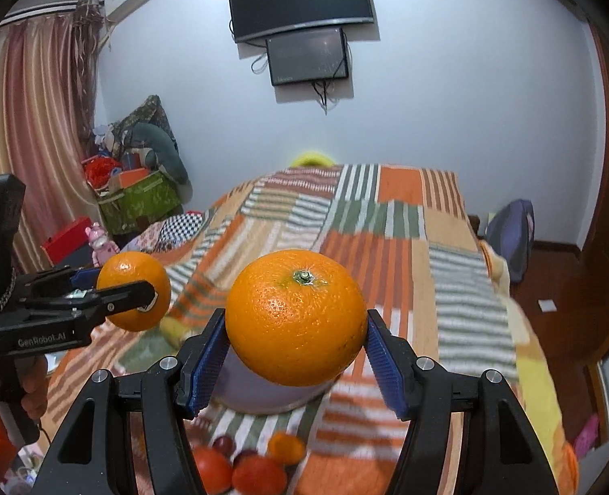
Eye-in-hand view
Report the depth value at the cluttered green box at pixel 139,203. Tell me briefly. Close to 127.1 cm.
Report the depth value at the pale bluish-white wall at pixel 443,106. Tell me briefly. Close to 99.5 cm.
Report the depth value at the surface at 294,314. Tell me briefly. Close to 9.0 cm.
Report the depth value at the surface at 186,152. Tell me briefly. Close to 146.0 cm.
Report the depth value at the surface at 466,104. Tell me briefly. Close to 94.4 cm.
Report the depth value at the surface at 490,364. Tell me briefly. Close to 21.4 cm.
What's the camera's distance to the surface at 351,309? Tell me briefly. Roughly 9.8 cm from the viewpoint.
